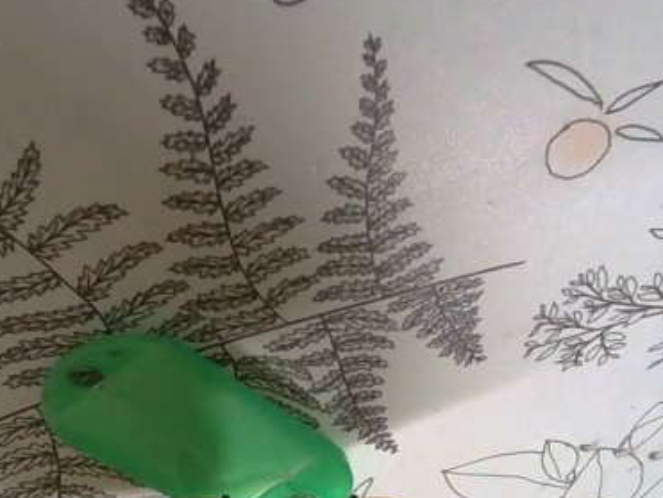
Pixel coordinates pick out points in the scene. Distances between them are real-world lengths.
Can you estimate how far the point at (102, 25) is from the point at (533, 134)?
50 millimetres.
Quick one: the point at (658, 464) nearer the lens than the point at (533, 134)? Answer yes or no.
No.
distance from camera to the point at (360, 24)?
73 millimetres.
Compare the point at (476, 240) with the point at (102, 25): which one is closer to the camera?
The point at (102, 25).
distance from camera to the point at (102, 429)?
86 millimetres.
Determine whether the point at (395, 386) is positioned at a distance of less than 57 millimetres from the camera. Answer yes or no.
No.
